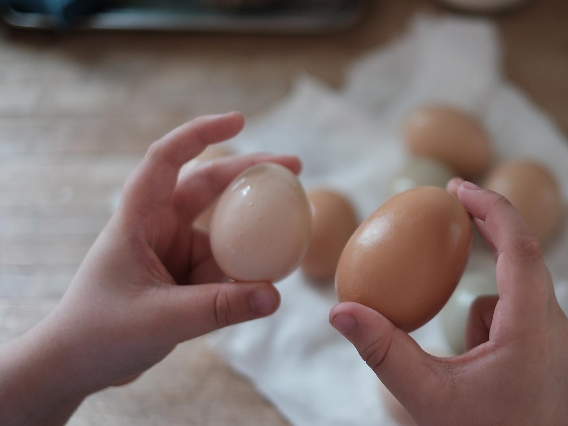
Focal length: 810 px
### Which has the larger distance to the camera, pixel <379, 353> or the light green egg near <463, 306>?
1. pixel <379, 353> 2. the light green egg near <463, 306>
2

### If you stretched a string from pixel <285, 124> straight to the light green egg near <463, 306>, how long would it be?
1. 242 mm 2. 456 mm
1

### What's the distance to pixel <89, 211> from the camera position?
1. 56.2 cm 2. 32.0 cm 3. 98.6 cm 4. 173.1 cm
1

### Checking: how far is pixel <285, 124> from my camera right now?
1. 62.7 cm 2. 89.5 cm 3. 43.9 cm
1

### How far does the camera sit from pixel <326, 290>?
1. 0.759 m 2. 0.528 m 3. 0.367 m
2

